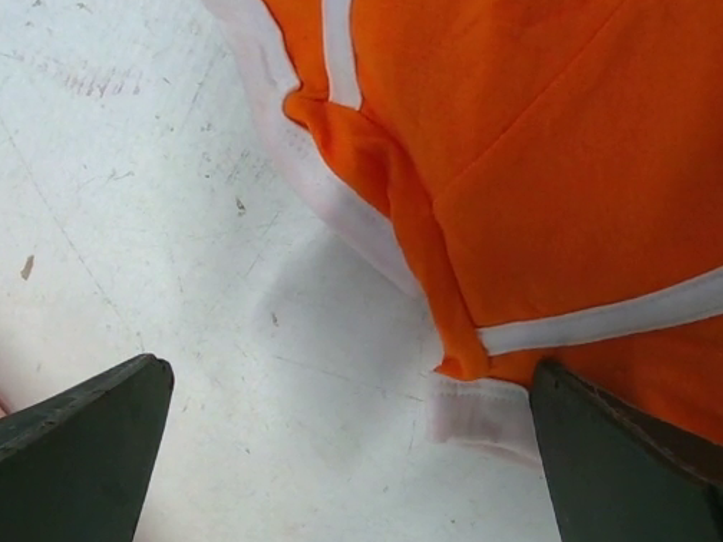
[request] In this picture, how far from the camera is the scuffed white table at (25, 136) (centimetres)?
[reply] Approximately 20.2cm
[request] The spot at (211, 194) is how far from the camera (centimetres)?
[reply] Approximately 17.6cm
[request] Camera distance of the spot at (719, 238) (centimetres)?
[reply] Approximately 11.6cm
[request] camera to the spot at (260, 112) distance pls
(Unit: centimetres)
[reply] Approximately 16.1cm
[request] Quick one: the spot at (441, 539) or the spot at (478, 131), which is farther out from the camera?
[reply] The spot at (441, 539)
[request] farther from camera: the spot at (667, 402) or the spot at (256, 481)?
[reply] The spot at (256, 481)
